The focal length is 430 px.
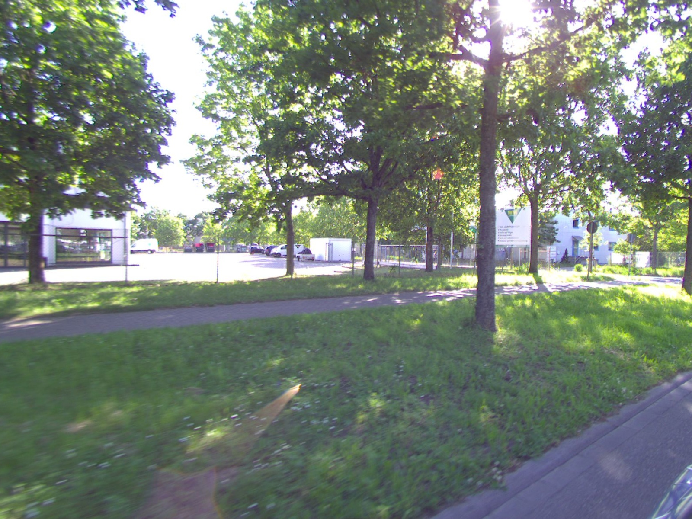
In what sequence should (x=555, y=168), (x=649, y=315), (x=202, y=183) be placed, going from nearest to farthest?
(x=649, y=315), (x=202, y=183), (x=555, y=168)

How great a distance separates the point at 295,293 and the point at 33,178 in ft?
28.0

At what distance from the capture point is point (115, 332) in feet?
20.0

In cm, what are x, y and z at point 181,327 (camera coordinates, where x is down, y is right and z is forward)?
(102, -254, 673)

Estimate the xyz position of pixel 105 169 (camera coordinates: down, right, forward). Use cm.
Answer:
(-235, -650, 1175)

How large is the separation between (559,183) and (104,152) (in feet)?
70.1

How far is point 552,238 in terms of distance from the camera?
54.5 meters

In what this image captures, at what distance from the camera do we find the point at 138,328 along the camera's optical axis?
644 centimetres

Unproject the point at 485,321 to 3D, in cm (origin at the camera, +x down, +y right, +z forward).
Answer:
(97, 228, 699)

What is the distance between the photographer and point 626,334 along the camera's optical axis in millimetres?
7018

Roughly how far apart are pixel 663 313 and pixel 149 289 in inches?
503

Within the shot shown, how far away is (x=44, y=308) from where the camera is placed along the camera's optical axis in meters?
8.05

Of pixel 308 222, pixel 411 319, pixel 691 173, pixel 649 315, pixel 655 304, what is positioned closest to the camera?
pixel 411 319

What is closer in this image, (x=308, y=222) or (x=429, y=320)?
(x=429, y=320)

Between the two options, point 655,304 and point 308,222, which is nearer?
point 655,304

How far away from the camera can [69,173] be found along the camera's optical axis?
13.1 m

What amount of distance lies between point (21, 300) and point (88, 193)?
5.64 meters

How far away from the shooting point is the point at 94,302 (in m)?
8.90

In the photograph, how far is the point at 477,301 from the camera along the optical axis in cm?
702

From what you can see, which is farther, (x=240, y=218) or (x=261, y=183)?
(x=240, y=218)

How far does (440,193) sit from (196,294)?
51.6 ft

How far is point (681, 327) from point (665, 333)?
1303mm

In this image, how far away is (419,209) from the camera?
20.2 metres
